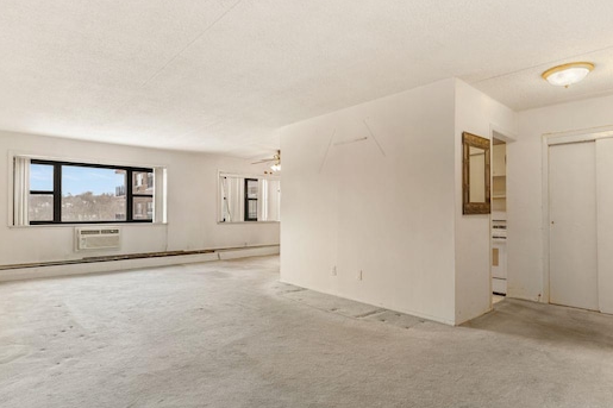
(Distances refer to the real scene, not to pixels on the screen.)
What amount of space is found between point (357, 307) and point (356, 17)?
3161 millimetres

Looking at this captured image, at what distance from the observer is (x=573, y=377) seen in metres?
2.51

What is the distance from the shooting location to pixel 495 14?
2.50 metres

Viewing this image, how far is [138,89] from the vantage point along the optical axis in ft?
13.9

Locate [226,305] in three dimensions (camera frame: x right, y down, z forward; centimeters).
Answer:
(-99, 126, 458)

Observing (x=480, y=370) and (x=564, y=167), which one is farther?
(x=564, y=167)

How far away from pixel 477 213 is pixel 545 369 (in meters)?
1.79

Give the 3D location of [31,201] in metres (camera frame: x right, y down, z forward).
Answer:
(-5.08, -0.04, 6.97)

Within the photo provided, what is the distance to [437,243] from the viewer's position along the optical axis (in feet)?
12.6

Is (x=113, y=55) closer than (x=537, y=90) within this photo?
Yes

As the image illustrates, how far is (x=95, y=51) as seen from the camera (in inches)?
127

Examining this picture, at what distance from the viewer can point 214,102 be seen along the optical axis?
471 cm

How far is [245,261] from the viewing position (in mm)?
8765

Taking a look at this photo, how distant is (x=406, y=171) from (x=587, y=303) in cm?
281

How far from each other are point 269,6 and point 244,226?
306 inches

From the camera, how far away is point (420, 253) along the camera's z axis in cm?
400

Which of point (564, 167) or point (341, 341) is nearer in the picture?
point (341, 341)

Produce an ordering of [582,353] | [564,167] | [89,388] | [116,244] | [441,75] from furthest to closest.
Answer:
[116,244] > [564,167] > [441,75] > [582,353] > [89,388]

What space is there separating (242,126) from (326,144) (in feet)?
5.24

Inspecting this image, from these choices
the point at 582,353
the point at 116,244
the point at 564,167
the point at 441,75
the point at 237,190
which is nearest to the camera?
the point at 582,353

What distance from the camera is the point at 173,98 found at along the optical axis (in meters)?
4.53

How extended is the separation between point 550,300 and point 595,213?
4.01 feet

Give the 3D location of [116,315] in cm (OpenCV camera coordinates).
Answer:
(-212, 125, 415)
